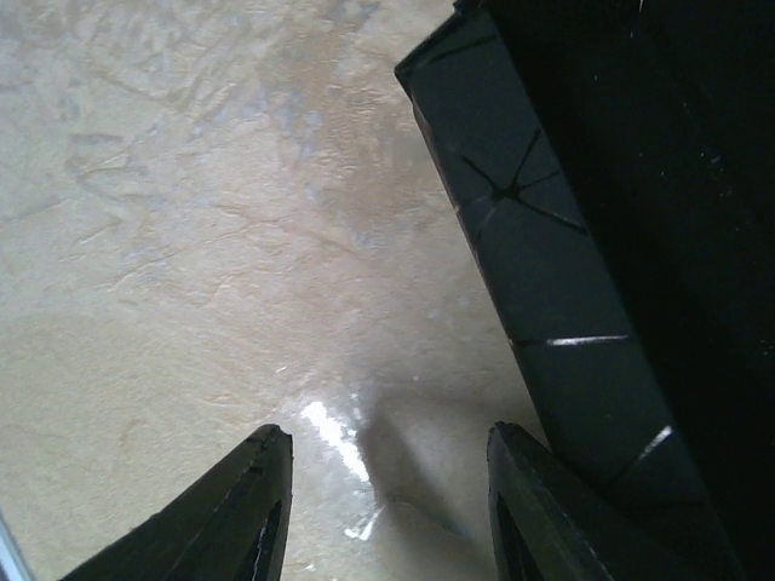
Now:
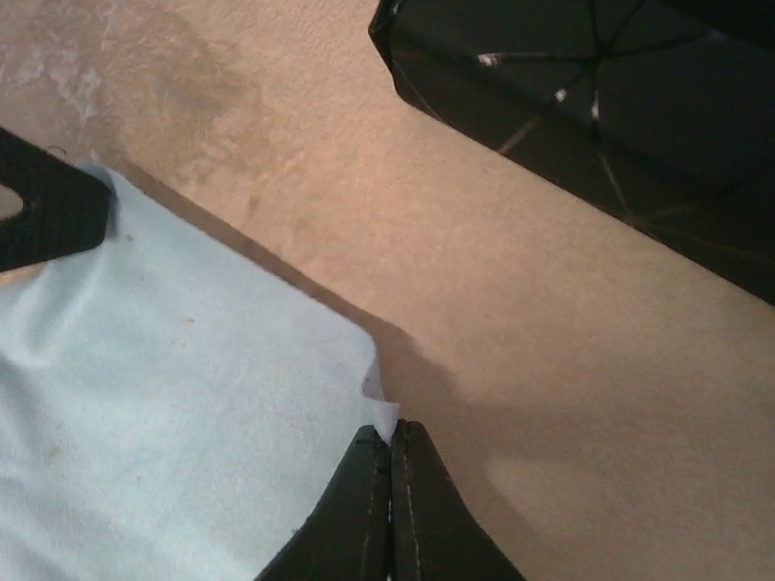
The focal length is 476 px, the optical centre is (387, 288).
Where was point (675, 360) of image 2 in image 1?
out of view
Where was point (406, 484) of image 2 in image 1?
on the gripper
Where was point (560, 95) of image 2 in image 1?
moved
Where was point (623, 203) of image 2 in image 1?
moved
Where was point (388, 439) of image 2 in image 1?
on the gripper
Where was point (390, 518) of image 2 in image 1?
on the gripper
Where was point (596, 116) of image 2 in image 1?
moved
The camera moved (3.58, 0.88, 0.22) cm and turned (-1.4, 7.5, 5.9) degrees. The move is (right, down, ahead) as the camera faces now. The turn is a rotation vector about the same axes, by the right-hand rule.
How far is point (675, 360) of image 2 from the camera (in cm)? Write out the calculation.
In image 1: out of view, so can't triangulate
Depth ≈ 8.8 cm
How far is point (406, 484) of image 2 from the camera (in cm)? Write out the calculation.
In image 1: it moves with the camera, so can't triangulate
Depth ≈ 7.0 cm
